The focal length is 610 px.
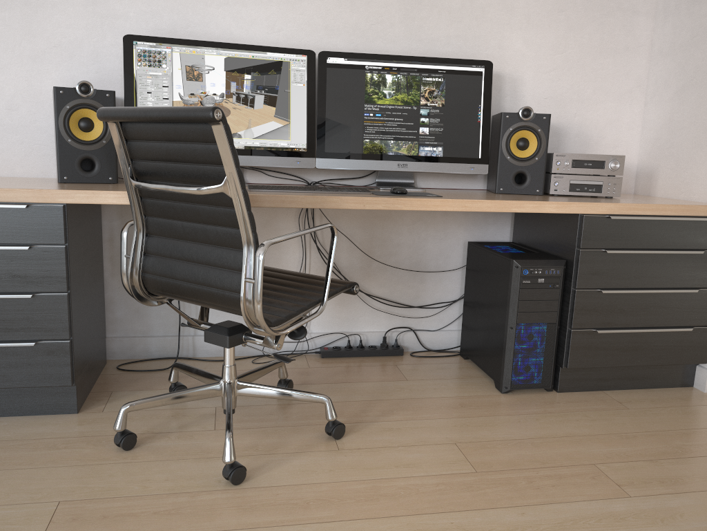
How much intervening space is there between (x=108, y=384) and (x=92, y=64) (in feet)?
4.02

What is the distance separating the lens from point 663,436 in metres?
2.05

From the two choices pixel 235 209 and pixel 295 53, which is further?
pixel 295 53

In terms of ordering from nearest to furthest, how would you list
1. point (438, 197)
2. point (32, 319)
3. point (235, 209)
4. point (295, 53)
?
point (235, 209)
point (32, 319)
point (438, 197)
point (295, 53)

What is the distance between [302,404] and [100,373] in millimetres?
840

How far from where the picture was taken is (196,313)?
103 inches

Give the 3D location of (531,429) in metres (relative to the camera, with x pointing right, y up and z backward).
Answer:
(0.60, -0.55, -2.07)

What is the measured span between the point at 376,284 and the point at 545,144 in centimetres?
93

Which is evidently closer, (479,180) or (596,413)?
(596,413)

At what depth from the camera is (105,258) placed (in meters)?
2.50

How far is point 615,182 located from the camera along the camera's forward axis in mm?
2490

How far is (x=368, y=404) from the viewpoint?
2.22 metres

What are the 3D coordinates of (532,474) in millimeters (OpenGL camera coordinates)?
(519, -605, -1774)

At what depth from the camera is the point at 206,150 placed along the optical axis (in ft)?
5.16

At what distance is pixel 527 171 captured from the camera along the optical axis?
2.50 meters

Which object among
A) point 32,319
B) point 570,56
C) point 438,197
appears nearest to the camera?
point 32,319

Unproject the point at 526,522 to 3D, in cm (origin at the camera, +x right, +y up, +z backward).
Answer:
(44, -65, -154)

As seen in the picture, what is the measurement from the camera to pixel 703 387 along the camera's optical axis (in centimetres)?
247

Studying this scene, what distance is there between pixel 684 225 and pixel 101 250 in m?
2.25

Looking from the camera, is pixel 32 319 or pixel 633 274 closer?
pixel 32 319

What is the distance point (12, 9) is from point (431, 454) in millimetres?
2183

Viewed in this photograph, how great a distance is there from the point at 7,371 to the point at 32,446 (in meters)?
0.27

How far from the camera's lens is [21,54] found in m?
2.31
